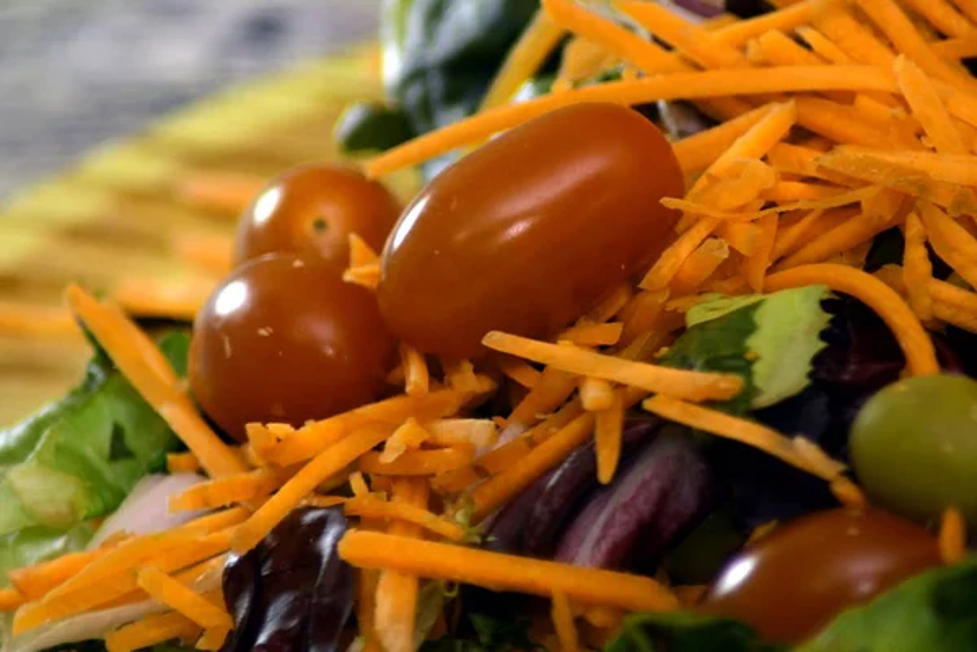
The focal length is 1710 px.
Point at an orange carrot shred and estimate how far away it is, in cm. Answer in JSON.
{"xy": [505, 572], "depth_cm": 14.3}
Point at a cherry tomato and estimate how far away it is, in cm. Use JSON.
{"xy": [531, 229], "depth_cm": 15.5}
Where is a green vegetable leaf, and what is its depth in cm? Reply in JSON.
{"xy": [756, 343], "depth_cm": 15.0}
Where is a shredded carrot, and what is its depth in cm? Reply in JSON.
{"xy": [639, 95], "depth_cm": 16.9}
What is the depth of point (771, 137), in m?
0.162
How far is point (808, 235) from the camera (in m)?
0.159
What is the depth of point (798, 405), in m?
0.146
